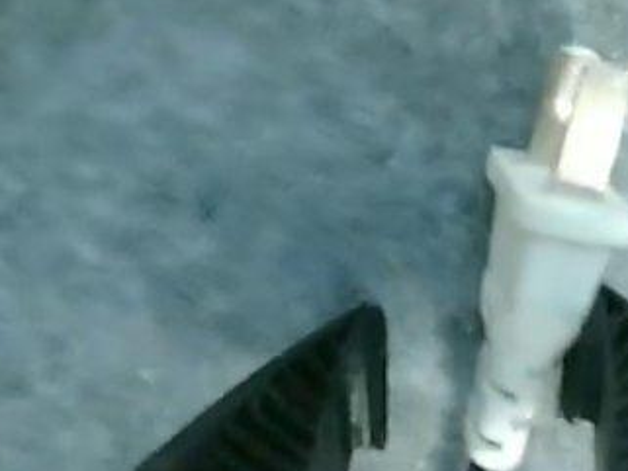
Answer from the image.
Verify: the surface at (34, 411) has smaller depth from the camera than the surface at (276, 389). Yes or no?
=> No
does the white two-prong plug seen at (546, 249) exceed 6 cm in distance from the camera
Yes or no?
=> Yes
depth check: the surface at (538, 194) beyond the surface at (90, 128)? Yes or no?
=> No
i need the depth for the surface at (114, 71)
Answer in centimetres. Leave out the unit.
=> 11.8
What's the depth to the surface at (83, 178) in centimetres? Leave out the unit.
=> 12.3
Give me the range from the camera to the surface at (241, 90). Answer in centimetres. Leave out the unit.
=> 11.7
